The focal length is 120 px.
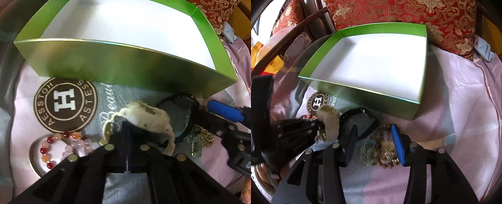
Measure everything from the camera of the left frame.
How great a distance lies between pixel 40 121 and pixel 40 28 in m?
0.11

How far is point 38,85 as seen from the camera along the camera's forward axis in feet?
0.39

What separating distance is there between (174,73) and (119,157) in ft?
0.30

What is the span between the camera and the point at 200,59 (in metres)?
0.18

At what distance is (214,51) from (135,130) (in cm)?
19.0

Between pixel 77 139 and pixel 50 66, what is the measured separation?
84 millimetres

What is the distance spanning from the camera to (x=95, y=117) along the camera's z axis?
12.8 centimetres

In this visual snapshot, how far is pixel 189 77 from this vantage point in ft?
0.37

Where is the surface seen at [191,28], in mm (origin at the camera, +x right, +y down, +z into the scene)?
(153, -164, 197)

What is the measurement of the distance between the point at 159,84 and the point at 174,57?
5.2 centimetres

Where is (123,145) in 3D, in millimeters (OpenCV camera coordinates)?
(-1, 33, 85)

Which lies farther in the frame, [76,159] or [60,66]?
[60,66]

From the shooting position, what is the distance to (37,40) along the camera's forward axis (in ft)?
0.22

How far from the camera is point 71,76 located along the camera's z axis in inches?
5.09

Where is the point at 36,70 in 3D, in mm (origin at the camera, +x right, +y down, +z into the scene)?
(-111, -37, 110)

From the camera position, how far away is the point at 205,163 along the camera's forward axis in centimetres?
12.9

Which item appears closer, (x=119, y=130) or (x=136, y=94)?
(x=119, y=130)

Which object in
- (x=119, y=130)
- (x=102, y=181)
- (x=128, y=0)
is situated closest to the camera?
(x=102, y=181)

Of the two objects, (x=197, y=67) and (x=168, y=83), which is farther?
(x=168, y=83)

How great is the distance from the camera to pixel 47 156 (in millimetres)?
98

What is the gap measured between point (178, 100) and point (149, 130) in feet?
0.25

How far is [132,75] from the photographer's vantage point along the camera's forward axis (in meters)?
0.12

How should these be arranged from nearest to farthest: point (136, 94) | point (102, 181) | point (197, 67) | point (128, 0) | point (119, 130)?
point (102, 181), point (197, 67), point (119, 130), point (136, 94), point (128, 0)
